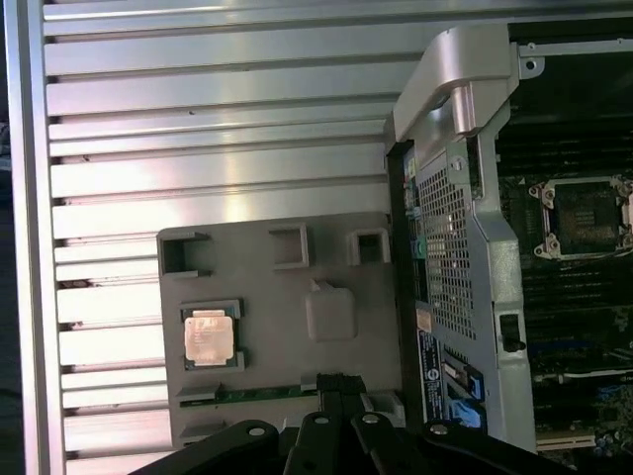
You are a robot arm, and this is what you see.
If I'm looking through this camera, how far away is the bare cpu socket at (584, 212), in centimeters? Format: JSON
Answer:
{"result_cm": 36}
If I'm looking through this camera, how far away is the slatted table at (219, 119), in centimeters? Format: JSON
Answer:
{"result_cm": 38}
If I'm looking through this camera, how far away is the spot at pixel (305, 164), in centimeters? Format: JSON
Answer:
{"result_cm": 38}
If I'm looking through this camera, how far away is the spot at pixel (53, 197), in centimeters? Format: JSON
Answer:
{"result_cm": 37}
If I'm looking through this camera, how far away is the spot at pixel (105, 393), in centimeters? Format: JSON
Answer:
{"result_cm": 37}
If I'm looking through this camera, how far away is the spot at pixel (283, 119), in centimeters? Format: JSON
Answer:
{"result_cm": 38}
